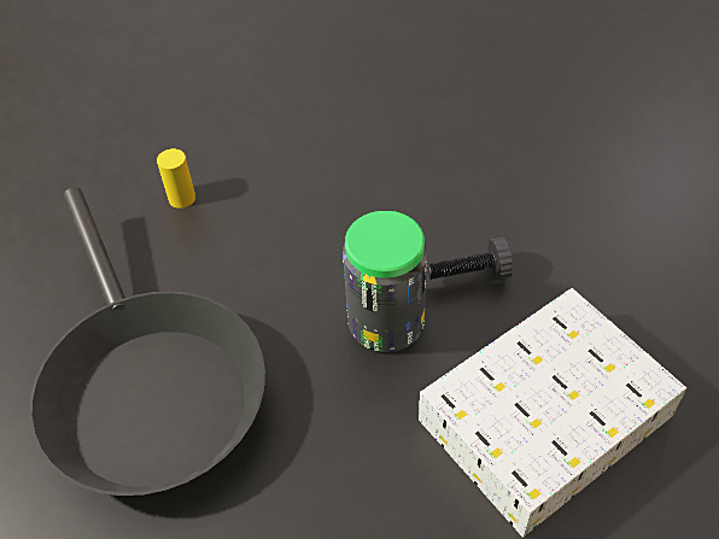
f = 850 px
### Tell me the distance from the camera to the box located at (548, 408). (Unit: cm)
83

### How far does the camera sit from the bolt located at (477, 262) (cm)?
98

### What is the depth value of the cylinder located at (176, 177) (cm)?
105

### What is the true 3D distance from pixel (361, 165) to the box located at (548, 408) (cm)?
44

### What depth does the camera see the jar located at (385, 280) at (cm)?
84

### For pixel (361, 165) and pixel (373, 247), how much farther from the camera is the first (cm)?
28

### Find the distance between pixel (0, 535) and the camera. (Unit: cm)
83

